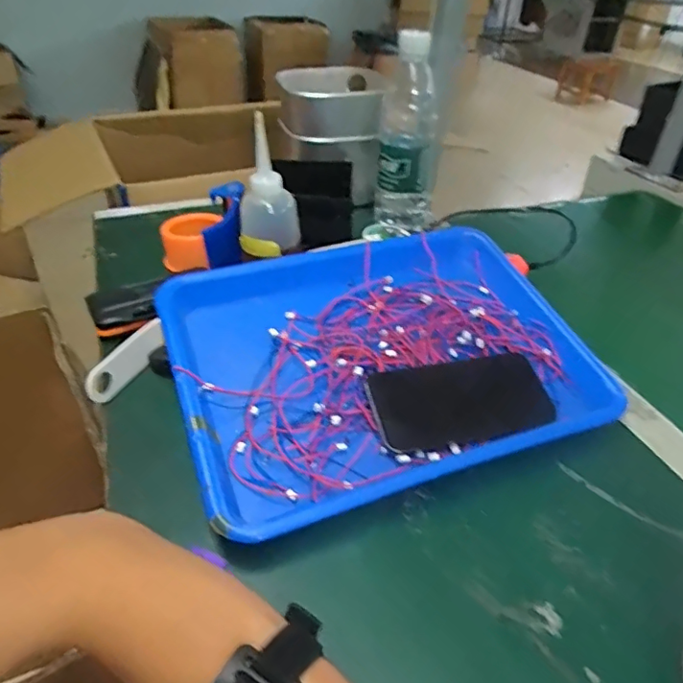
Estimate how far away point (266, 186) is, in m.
0.518
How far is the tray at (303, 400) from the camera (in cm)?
45.3
